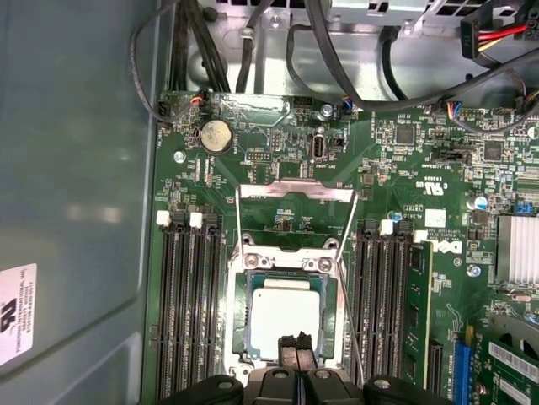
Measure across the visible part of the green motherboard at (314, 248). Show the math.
True span ≈ 22.9 cm
Edges: (151, 248), (515, 248)
Span in pixels = 515 - 151 = 364 px
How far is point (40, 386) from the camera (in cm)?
12.3
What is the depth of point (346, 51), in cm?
23.3
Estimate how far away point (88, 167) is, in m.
0.148
